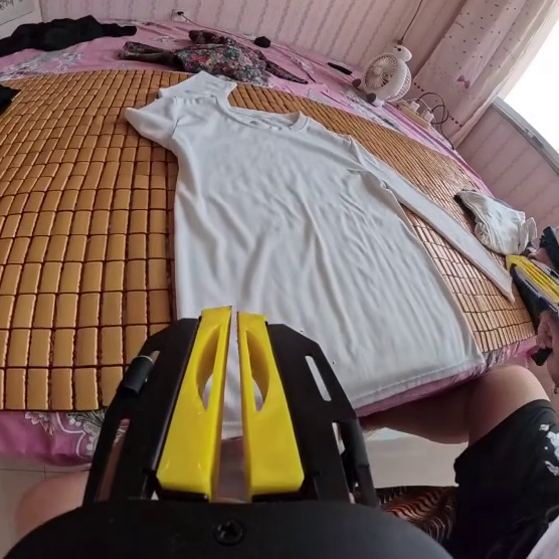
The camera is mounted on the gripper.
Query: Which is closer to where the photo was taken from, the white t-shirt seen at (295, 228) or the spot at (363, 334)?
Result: The closer one is the spot at (363, 334).
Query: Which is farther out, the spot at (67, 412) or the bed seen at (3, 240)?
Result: The bed seen at (3, 240), it's more distant.
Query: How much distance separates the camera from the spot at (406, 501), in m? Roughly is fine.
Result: Roughly 0.34 meters.
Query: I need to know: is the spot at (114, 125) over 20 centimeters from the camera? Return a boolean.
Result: true
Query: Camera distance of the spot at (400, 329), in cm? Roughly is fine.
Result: Estimated at 36 centimeters.
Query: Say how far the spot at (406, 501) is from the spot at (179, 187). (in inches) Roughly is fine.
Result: approx 23 inches
